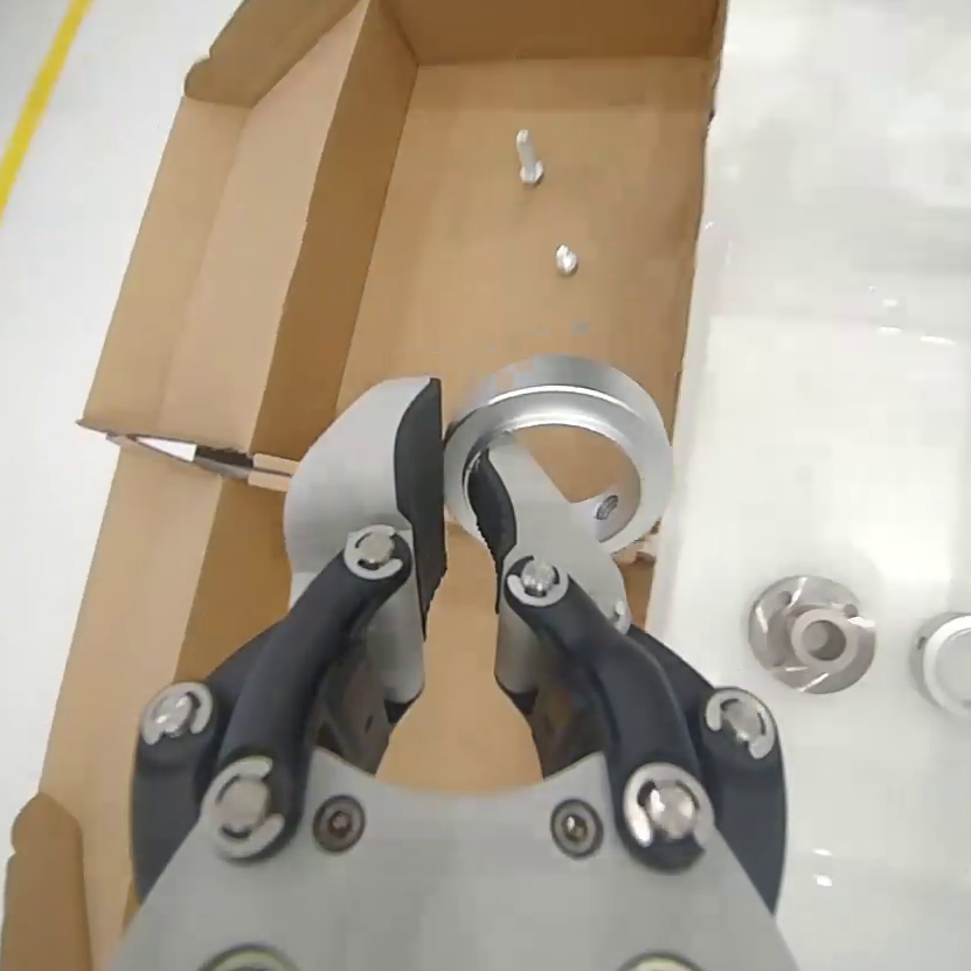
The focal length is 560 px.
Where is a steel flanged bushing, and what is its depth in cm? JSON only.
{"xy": [811, 635], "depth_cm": 25.9}
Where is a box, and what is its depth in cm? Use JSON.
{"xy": [339, 228], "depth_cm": 35.4}
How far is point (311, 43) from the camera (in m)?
0.41
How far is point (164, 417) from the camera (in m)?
0.45
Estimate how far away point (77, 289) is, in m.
1.42
